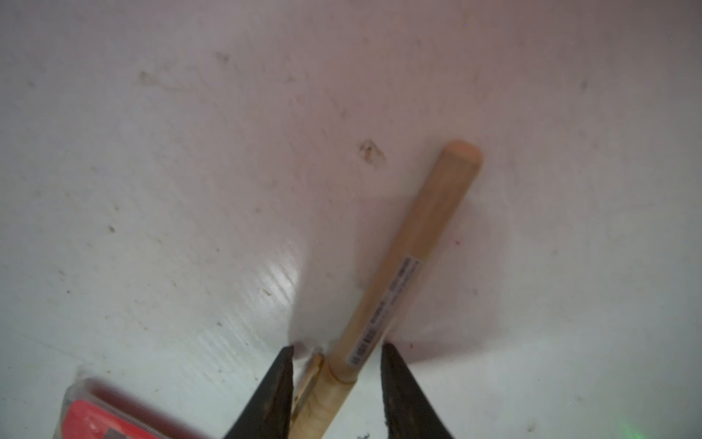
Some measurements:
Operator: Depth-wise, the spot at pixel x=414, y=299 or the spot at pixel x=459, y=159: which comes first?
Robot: Pretty sure it's the spot at pixel x=459, y=159.
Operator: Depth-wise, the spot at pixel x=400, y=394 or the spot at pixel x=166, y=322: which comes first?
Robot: Pretty sure it's the spot at pixel x=400, y=394.
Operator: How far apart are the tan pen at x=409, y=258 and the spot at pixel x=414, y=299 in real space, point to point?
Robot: approx 0.8 inches
